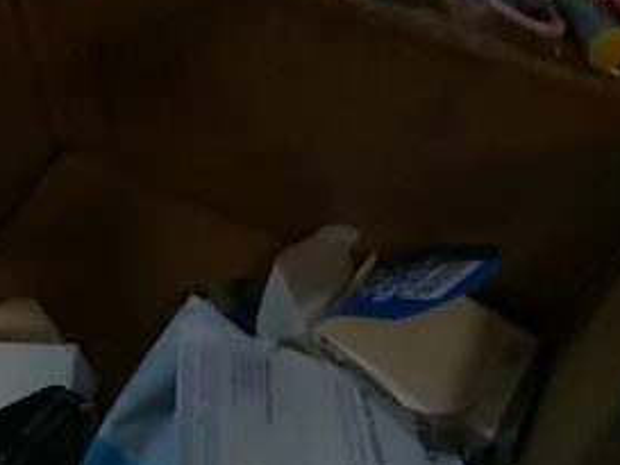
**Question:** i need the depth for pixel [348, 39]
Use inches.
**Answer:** 11.9 inches or so.

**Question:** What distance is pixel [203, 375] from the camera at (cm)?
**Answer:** It's roughly 33.5 centimeters from the lens.

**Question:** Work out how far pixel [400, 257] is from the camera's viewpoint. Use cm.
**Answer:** I'd estimate 38.7 centimeters.

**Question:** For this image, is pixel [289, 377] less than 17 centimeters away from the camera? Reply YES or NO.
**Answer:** NO.

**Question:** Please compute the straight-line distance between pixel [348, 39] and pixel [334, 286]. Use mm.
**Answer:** 114 millimeters or so.

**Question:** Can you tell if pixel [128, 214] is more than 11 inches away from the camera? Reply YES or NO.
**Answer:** YES.

